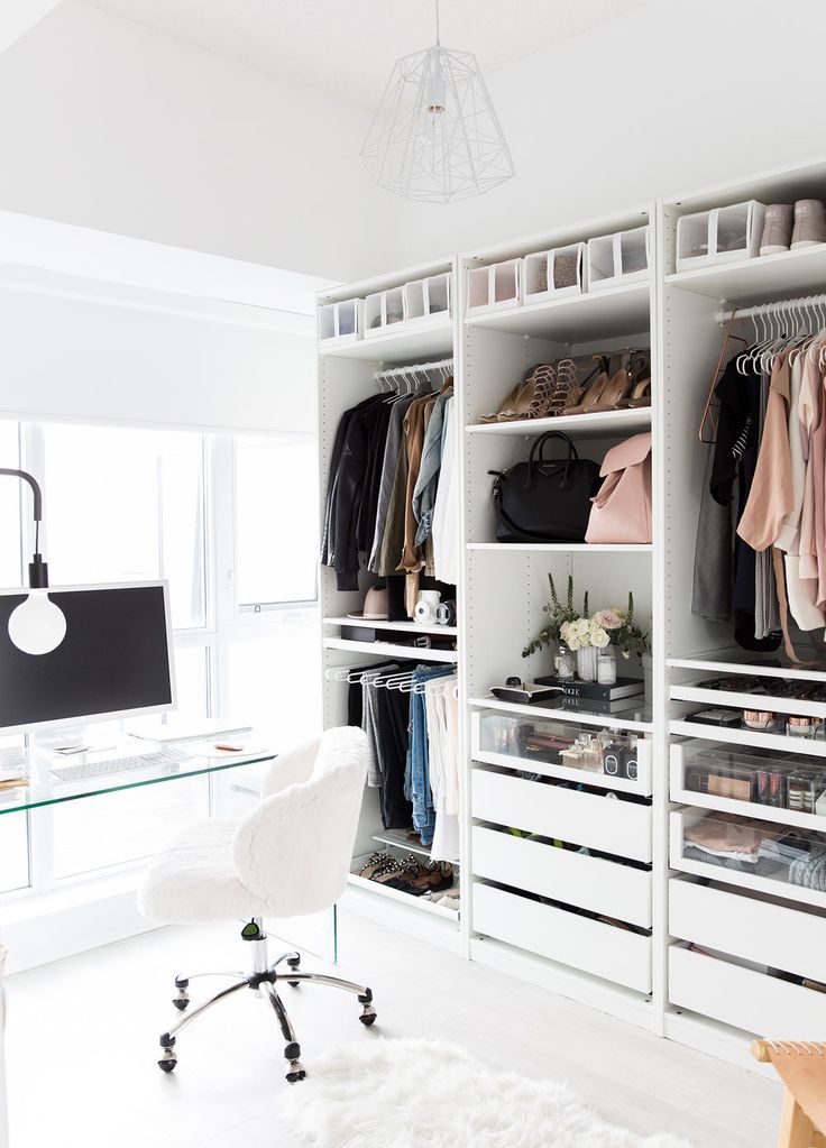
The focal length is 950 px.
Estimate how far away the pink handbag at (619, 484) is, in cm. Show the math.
Edges: (634, 435), (633, 544)
Actual span: about 31.9 cm
Apparent span = sqrt((634 - 633)^2 + (544 - 435)^2) = 109 px
Depth = focal length * actual span / apparent span = 950 * 31.9 / 109 = 278.0 cm
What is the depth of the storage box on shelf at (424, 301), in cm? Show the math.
Edges: (427, 277), (427, 321)
Actual span: about 15.3 cm
Apparent span = 321 - 277 = 44 px
Depth = focal length * actual span / apparent span = 950 * 15.3 / 44 = 330.3 cm
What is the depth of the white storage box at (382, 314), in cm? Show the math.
Edges: (403, 287), (365, 336)
Actual span: about 22.1 cm
Apparent span = sqrt((403 - 365)^2 + (336 - 287)^2) = 62 px
Depth = focal length * actual span / apparent span = 950 * 22.1 / 62 = 338.6 cm
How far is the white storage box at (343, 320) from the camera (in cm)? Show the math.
Edges: (318, 320), (362, 320)
Actual span: about 16.2 cm
Apparent span = 362 - 318 = 44 px
Depth = focal length * actual span / apparent span = 950 * 16.2 / 44 = 349.8 cm
